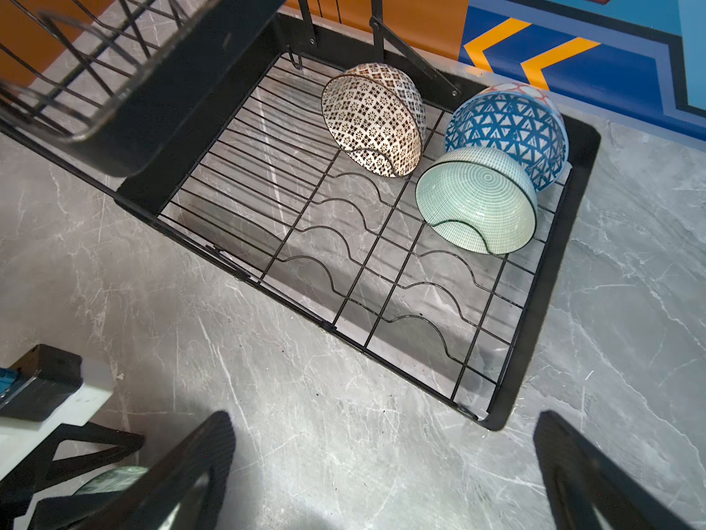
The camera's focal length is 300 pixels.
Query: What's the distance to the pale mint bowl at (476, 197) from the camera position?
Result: 296 millimetres.
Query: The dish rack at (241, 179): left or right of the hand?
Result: Left.
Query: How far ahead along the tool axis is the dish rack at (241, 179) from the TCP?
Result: 313 millimetres.
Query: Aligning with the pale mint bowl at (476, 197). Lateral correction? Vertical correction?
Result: 91 millimetres to the right; 3 millimetres up.
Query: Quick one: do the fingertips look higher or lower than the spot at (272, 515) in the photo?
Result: Higher.
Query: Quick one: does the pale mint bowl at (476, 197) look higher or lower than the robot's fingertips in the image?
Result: Higher.
